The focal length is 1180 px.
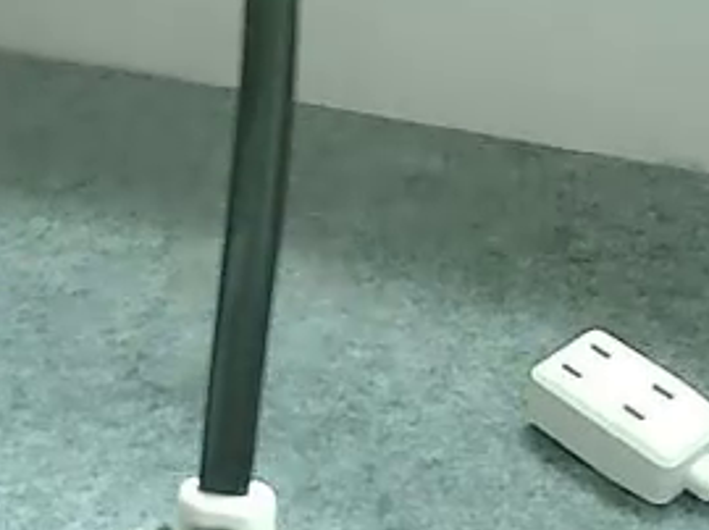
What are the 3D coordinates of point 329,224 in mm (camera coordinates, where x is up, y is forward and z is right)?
(15, 446, -9)

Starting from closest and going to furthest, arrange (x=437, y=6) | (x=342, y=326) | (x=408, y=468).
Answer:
(x=408, y=468), (x=342, y=326), (x=437, y=6)

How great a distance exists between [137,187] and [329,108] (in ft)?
0.31

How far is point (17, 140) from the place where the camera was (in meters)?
0.53

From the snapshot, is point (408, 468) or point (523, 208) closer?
point (408, 468)

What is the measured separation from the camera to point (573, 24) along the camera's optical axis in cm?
44.5

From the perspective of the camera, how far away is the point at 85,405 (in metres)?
0.37

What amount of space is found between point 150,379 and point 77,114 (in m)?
0.20

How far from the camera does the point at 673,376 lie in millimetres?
359

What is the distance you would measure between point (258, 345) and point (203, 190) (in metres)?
0.38

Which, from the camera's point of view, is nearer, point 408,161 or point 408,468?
point 408,468

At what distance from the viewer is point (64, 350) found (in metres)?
0.40

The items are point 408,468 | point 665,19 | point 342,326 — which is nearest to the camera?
point 408,468

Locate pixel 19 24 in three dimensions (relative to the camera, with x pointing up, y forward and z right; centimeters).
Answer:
(12.0, 59.2, -16.7)

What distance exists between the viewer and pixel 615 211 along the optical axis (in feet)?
1.43

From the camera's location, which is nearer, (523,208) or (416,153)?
(523,208)

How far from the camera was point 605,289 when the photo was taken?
0.40 metres

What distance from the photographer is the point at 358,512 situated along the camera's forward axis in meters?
0.32

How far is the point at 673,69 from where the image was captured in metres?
0.44

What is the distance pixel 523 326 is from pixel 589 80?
0.12 meters

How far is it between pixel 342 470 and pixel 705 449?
0.10 meters

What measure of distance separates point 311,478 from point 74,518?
0.07 m

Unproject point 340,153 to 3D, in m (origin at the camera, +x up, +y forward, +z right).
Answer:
(0.046, 0.489, -0.006)
